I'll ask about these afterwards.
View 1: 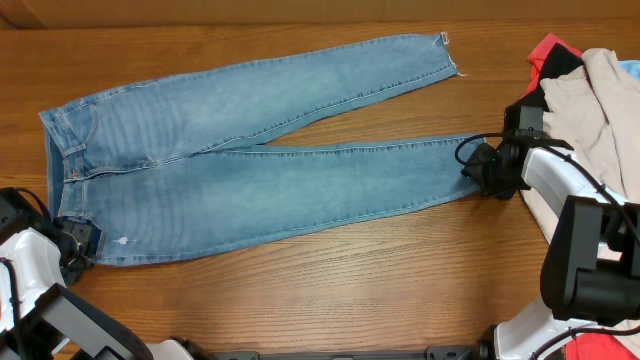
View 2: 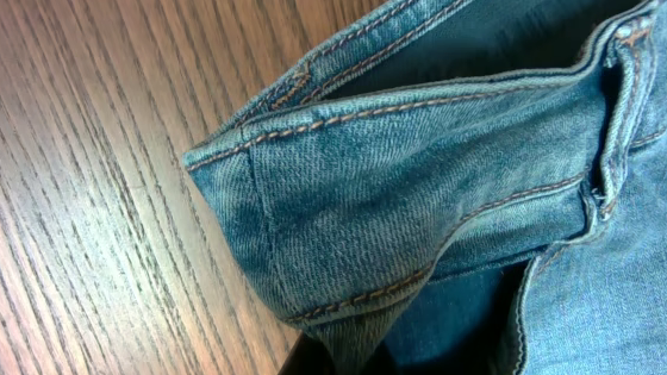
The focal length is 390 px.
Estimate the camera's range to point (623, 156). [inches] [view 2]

5.7 inches.

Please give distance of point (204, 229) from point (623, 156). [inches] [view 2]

6.3 inches.

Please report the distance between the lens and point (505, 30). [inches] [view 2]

5.4 inches.

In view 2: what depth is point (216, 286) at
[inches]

5.7 inches.

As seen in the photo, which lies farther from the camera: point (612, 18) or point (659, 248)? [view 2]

Point (659, 248).

